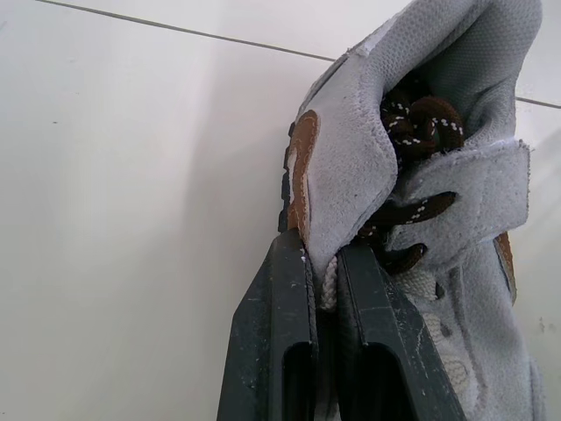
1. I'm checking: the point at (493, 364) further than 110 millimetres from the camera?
No
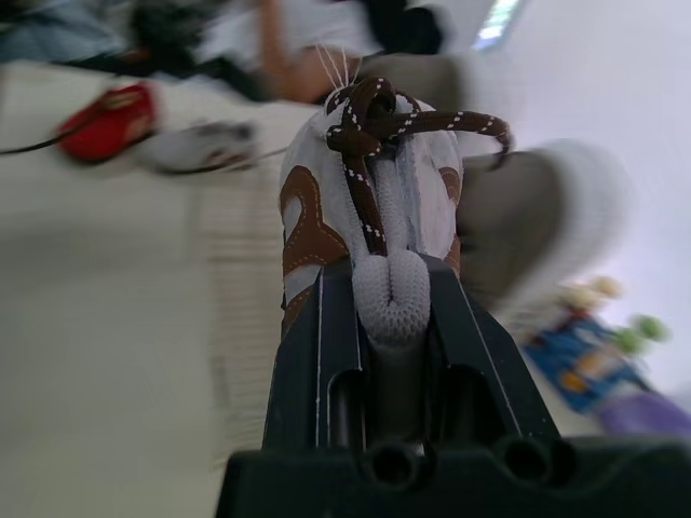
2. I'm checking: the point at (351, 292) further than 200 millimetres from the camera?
No
